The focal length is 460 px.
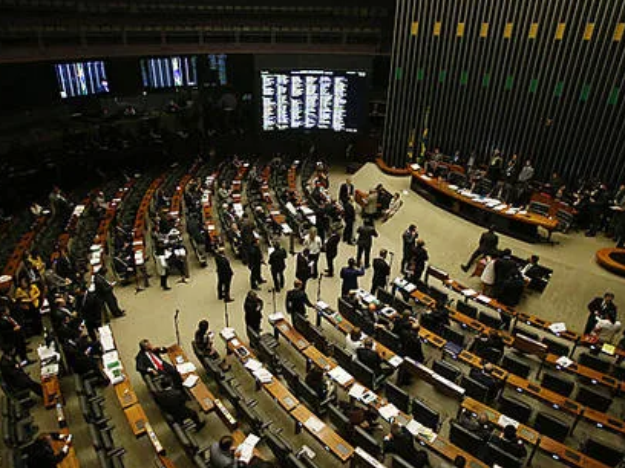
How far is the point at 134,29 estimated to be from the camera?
681 inches

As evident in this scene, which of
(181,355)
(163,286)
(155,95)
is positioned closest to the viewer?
(181,355)

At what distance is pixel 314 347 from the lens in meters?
8.89

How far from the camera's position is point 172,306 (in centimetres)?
1093

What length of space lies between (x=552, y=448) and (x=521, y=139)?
465 inches

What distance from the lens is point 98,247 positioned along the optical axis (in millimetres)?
12036

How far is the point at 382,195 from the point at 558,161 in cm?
588

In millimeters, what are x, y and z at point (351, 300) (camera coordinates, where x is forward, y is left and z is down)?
(9747, -820, 1428)

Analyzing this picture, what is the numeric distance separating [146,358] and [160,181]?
11307mm

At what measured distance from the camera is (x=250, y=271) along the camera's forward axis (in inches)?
479

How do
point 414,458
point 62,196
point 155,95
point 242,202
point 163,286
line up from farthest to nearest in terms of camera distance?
point 155,95 → point 242,202 → point 62,196 → point 163,286 → point 414,458

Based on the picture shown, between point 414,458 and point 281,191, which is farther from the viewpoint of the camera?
point 281,191

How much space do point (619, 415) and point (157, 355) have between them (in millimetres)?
8309

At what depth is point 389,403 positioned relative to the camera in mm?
7914

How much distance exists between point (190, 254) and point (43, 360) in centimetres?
566

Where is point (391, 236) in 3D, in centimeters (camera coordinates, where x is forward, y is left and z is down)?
(1488, -253, 8)

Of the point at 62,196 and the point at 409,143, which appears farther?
the point at 409,143

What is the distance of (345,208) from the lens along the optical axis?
1363cm

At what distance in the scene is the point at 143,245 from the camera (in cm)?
1223

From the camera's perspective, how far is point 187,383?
7.70 m

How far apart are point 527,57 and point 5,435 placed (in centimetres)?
1711

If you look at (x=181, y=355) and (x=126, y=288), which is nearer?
(x=181, y=355)

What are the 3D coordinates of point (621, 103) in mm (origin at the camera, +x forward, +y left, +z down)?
(13643, -8927, -3788)
